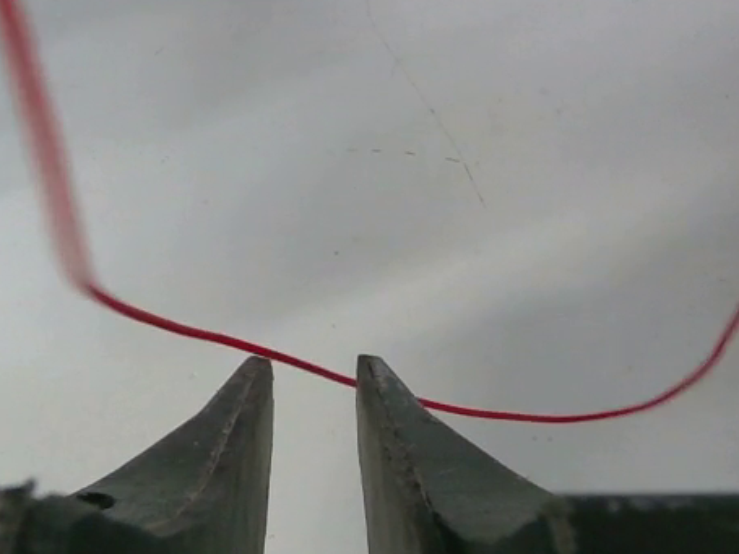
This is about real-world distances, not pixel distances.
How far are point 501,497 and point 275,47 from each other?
12.73 inches

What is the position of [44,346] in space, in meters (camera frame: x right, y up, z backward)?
(-0.146, -0.031, -0.302)

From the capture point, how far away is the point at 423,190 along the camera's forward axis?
0.30 m

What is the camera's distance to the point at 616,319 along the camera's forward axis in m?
0.27

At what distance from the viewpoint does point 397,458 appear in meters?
0.09

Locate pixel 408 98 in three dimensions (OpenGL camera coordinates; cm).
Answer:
(1.7, 8.3, -32.8)

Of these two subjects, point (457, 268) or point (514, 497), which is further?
point (457, 268)

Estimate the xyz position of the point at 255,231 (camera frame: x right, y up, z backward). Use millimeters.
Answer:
(-51, 20, -310)

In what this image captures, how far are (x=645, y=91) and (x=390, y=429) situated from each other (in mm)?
257

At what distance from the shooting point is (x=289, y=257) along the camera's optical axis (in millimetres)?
301

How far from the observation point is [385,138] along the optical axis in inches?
12.62

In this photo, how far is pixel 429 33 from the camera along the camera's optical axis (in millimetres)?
345

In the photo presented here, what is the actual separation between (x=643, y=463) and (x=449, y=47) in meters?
0.20

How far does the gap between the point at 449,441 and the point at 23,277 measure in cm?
28.7

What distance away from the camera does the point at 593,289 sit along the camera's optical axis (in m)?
0.27

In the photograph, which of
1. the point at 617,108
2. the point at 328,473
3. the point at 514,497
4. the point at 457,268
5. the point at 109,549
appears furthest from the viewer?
the point at 617,108

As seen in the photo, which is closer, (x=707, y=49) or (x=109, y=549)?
(x=109, y=549)

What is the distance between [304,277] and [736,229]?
16.8 centimetres

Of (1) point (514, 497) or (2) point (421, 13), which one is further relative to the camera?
(2) point (421, 13)

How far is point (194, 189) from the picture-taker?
1.073ft

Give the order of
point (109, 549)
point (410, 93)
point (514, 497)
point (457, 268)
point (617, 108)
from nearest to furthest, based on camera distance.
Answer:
point (109, 549) → point (514, 497) → point (457, 268) → point (617, 108) → point (410, 93)

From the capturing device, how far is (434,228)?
0.29 m

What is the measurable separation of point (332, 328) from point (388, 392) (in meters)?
0.16
